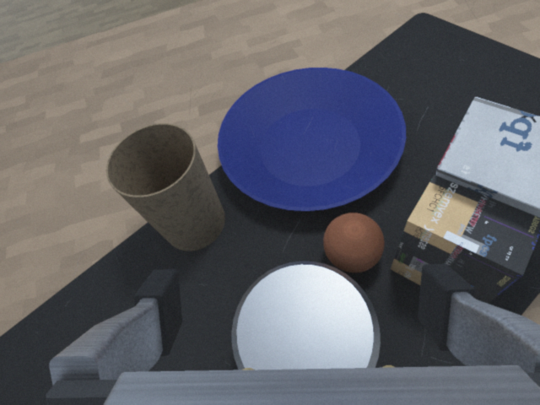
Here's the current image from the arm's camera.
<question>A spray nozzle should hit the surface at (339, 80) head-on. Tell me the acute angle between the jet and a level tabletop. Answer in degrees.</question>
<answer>56</answer>
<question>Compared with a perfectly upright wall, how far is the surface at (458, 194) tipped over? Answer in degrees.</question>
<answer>90</answer>
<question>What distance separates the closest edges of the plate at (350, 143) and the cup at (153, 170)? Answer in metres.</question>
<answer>0.014</answer>
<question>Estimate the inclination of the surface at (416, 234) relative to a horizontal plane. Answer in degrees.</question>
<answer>90</answer>
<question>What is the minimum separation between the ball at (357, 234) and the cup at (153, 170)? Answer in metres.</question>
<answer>0.080</answer>
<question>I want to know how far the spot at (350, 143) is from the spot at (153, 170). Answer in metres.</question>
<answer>0.161</answer>
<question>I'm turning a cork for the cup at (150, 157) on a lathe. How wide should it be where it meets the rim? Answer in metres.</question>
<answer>0.055</answer>
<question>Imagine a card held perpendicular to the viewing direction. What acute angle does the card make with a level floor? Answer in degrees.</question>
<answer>32</answer>
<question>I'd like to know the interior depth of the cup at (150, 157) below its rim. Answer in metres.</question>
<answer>0.078</answer>
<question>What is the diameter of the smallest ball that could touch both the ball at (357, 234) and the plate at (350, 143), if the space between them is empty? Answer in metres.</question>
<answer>0.009</answer>
